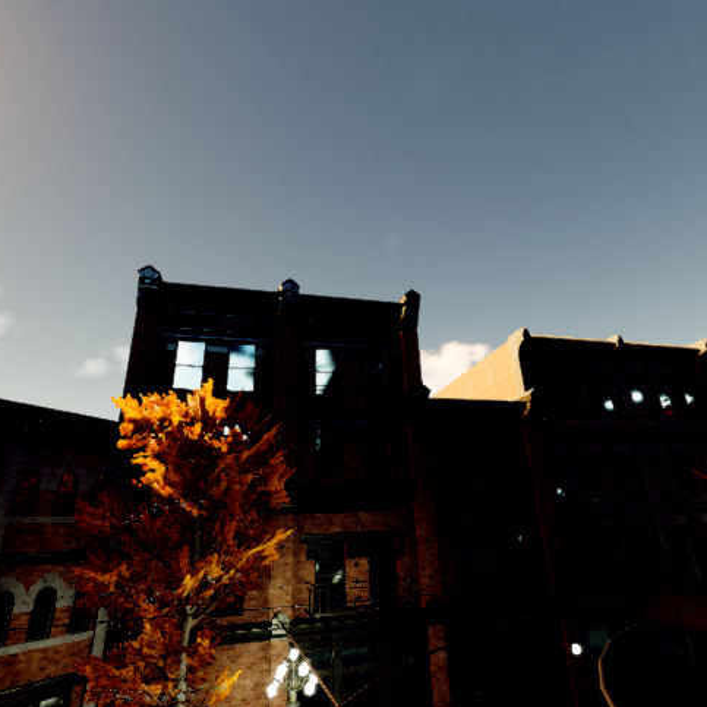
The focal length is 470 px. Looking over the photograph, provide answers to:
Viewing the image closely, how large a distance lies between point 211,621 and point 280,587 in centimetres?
297

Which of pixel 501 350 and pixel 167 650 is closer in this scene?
pixel 167 650

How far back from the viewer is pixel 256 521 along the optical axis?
40.9 feet

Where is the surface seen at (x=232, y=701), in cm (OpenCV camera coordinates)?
(-339, 982, 1361)

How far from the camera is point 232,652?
552 inches

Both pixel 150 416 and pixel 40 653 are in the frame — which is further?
pixel 40 653

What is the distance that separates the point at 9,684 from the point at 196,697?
15.2ft

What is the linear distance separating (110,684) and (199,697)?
419cm

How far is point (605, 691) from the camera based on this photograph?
3.68 metres

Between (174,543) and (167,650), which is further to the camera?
(174,543)

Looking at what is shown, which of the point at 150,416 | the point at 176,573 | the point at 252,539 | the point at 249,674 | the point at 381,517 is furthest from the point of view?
the point at 381,517

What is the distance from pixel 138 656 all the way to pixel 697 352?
1020 inches

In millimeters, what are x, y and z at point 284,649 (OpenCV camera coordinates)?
(-2001, 8740, 14170)

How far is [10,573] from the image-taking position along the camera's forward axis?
11.6 meters

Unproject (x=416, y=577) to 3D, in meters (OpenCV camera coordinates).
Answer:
(1.99, 7.00, 14.77)

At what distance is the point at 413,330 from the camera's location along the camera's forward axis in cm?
1932

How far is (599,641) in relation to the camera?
56.0 feet

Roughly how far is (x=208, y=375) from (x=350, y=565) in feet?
26.6

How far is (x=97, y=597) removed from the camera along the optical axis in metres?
10.9

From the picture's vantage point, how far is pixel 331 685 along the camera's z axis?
47.0ft

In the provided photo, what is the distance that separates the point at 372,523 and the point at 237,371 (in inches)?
284

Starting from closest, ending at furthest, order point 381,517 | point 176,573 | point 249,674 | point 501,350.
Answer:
point 176,573, point 249,674, point 381,517, point 501,350

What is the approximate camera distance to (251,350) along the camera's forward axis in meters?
17.7
